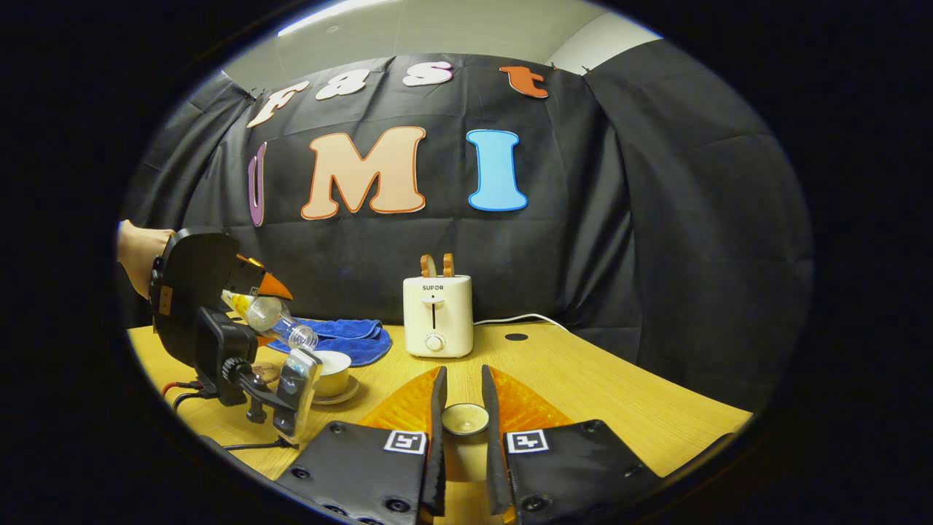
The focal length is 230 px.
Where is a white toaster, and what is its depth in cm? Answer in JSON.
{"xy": [435, 296], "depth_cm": 42.0}
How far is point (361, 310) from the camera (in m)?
0.673
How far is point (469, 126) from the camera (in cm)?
64.3
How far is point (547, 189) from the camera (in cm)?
65.0
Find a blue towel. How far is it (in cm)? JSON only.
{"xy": [358, 337], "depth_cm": 47.3}
